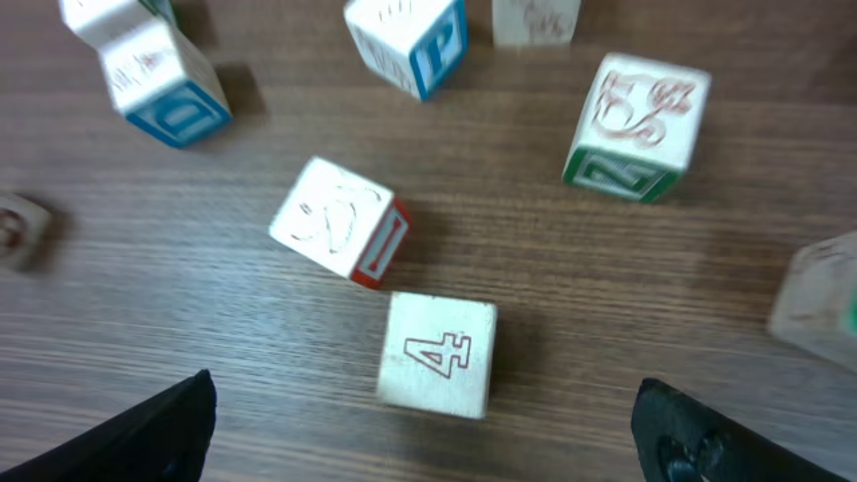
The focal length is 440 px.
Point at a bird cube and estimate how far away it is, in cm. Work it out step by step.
Pixel: (644, 107)
Endpoints: (619, 195), (654, 62)
Size in pixels = √((654 - 619)² + (195 - 62)²) = 138 px
Real size ≈ 4.1 cm
Depth = focal length · real size / size in pixels = 440 · 4.1 / 138 = 13.1 cm
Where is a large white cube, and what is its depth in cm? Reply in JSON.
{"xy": [168, 98], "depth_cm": 16.0}
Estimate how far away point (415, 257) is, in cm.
15.6
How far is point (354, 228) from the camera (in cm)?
13.0
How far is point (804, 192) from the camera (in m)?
0.14
